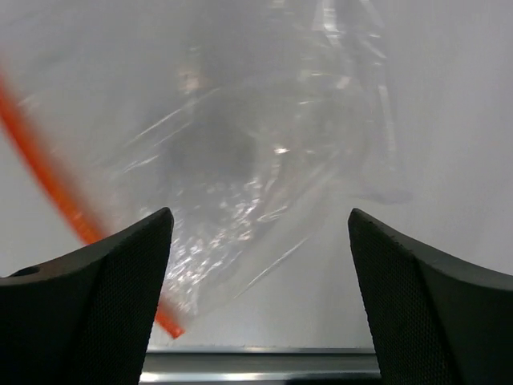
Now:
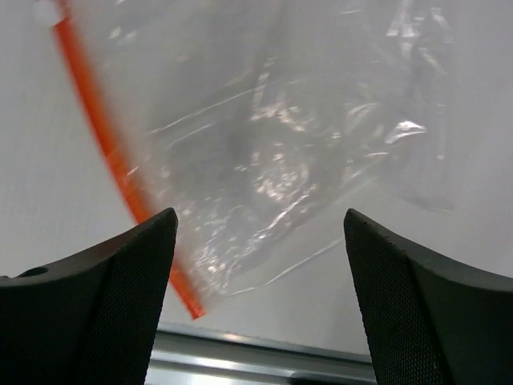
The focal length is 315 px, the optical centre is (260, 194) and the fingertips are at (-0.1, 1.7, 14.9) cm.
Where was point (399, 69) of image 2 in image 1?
[338, 65]
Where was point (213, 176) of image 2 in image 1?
[171, 195]
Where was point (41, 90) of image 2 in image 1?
out of view
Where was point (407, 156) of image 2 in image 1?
[363, 150]
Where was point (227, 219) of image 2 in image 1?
[193, 236]
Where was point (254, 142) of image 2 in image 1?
[208, 154]
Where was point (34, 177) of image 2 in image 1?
out of view
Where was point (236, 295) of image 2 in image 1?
[215, 307]
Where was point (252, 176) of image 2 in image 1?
[211, 190]
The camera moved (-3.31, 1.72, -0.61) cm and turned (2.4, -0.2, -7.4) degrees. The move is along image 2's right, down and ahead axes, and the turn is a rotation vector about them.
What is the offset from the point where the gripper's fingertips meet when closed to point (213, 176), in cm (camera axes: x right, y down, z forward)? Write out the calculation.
Match in image 1: (171, 195)
Lens distortion: small
Without the rotation = (171, 195) rotated by (-2.4, 0.2, 7.4) degrees = (172, 197)
Shift in x = 172 - 213 = -41 px
Pixels from centre = 172 - 260 = -88 px
Depth = (focal length × move right - pixels from centre × move ahead) / shift = (315 × (-3.31) - (-88) × (-0.61)) / (-41) = (-1042.65 - 53.68) / (-41) = -1096.33 / (-41) = 26.7 cm
Right of the camera = (x - centre x) × depth / focal length = (213 - 260) × 26.7 / 315 = -4.0 cm
Down from the camera = (y - centre y) × depth / focal length = (176 - 194) × 26.7 / 315 = -1.5 cm
Offset = (right, down, depth) - fingertips = (-4.0, -1.5, 26.7) - (-0.1, 1.7, 14.9) = (-3.9, -3.2, 11.8) cm
Between the fingers? no
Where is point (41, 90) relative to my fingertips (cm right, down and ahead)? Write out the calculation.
Match in image 1: out of view, so can't triangulate
Depth by eye ≈ 22.4 cm
Right of the camera ≈ -15.8 cm
Down from the camera ≈ -7.5 cm
Offset = (right, down, depth) - fingertips = (-15.8, -7.5, 22.4) - (-0.1, 1.7, 14.9) = (-15.7, -9.2, 7.5) cm
Between the fingers? no
